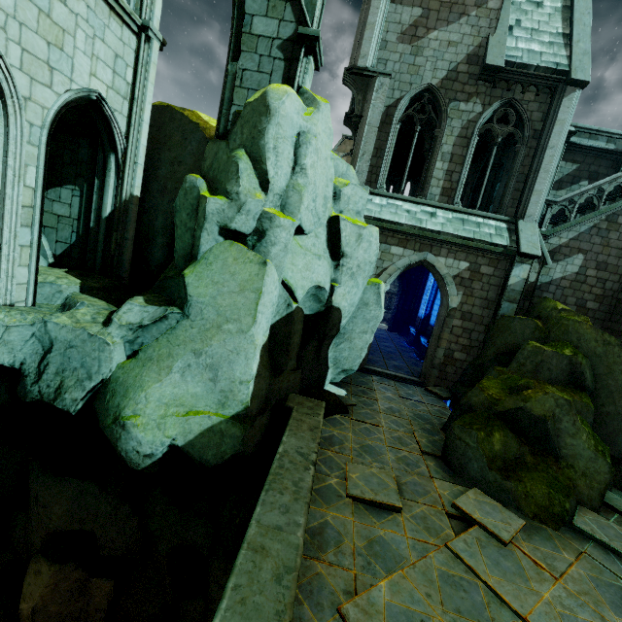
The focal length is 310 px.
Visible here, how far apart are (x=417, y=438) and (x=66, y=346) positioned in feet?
28.8

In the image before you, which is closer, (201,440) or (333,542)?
(333,542)

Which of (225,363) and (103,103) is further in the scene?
(103,103)

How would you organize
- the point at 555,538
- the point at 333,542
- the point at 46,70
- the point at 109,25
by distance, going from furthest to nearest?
the point at 109,25, the point at 46,70, the point at 555,538, the point at 333,542

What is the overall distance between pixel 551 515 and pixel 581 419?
2.92 metres

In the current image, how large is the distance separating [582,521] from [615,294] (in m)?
11.4

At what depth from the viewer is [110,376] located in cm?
649

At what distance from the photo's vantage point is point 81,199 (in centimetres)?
915

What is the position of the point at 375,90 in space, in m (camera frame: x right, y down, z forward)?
(2.58, -8.78, 12.41)

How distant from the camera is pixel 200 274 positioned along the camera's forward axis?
6.61m

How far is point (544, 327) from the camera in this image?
36.2 feet

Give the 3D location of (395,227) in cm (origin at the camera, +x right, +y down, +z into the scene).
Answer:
(336, -332, 1244)

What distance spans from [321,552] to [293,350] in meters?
4.21

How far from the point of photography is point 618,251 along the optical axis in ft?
42.9

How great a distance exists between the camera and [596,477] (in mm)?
7070

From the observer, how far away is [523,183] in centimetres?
1253

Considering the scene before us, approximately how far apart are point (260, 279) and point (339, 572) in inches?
201

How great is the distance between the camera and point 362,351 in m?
10.6

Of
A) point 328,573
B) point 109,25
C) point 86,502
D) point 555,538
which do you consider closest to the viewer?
point 328,573

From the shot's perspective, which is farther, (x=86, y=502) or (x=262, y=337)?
(x=86, y=502)

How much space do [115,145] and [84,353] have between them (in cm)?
584

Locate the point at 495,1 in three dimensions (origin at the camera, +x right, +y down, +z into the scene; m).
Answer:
(6.99, -11.74, 11.80)

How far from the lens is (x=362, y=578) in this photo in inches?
173
